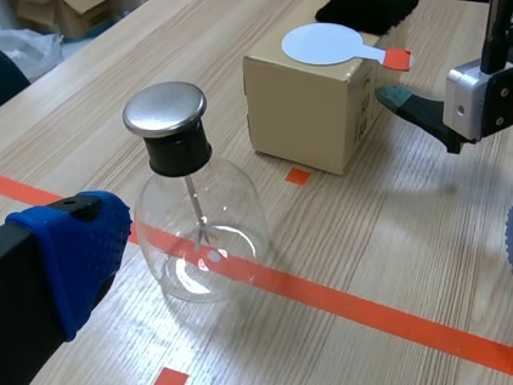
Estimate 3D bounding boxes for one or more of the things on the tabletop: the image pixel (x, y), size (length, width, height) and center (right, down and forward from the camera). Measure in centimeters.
- clear glass bottle: [198, 215]; [7.8, 6.5, 15.5]; [-4.1, 1.3, 32.7] cm

